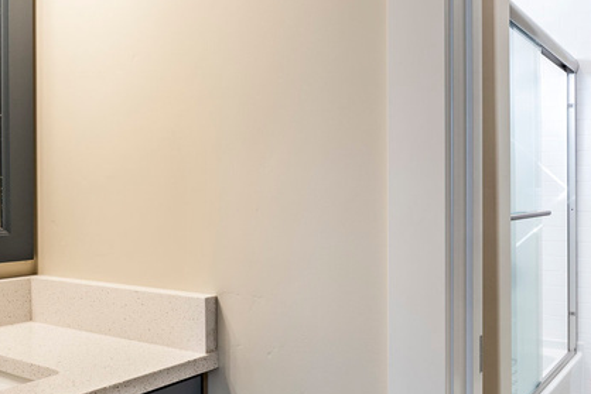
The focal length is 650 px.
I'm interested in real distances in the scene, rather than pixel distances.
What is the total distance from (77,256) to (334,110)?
699 mm

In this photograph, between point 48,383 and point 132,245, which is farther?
point 132,245

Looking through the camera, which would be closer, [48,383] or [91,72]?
[48,383]

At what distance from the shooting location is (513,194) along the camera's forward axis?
2105mm

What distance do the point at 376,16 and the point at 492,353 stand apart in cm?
82

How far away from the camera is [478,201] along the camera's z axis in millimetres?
1069

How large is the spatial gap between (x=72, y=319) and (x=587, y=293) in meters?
2.28

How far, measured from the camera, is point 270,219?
1.14 m

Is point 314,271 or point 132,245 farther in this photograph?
point 132,245

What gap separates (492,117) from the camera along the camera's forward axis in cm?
142

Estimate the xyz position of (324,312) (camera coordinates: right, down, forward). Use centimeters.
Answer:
(5, 19, 109)

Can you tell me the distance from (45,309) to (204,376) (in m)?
0.46

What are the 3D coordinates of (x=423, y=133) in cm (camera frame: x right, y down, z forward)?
(19, -10, 99)

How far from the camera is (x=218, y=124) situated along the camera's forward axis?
3.92 feet

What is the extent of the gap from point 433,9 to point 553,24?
2238mm

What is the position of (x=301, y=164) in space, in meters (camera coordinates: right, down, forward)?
(0.01, -0.06, 1.11)

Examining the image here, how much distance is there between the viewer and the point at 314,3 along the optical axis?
1091 mm

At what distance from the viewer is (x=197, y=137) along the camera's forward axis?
1223mm

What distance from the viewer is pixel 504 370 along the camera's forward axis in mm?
1474

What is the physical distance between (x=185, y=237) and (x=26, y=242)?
47 centimetres

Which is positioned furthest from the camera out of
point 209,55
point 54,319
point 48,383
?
point 54,319

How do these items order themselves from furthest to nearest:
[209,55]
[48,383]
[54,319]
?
[54,319]
[209,55]
[48,383]

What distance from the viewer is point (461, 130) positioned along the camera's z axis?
3.32 ft
